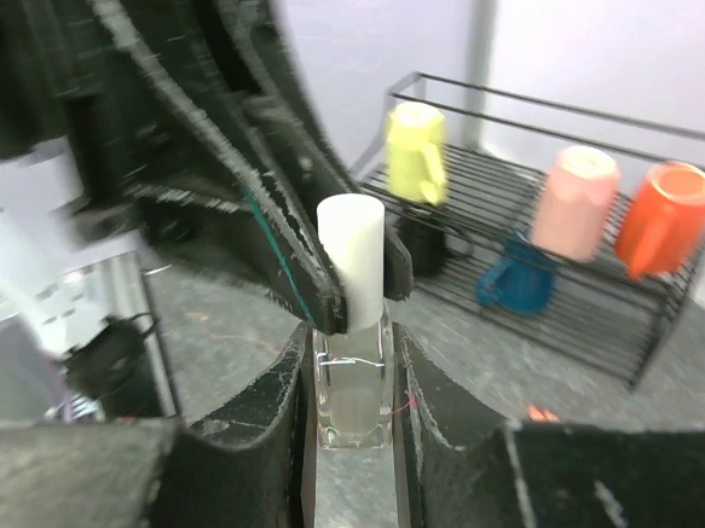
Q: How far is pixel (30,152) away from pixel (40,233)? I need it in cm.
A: About 72.8 cm.
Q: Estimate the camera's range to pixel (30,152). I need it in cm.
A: About 14.0 cm.
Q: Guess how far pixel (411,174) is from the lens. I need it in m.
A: About 0.619 m.
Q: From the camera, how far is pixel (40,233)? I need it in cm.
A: About 75.0 cm.
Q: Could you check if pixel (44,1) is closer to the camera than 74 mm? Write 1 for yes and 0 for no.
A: 0
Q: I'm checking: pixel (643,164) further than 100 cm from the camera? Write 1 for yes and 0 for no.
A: 0
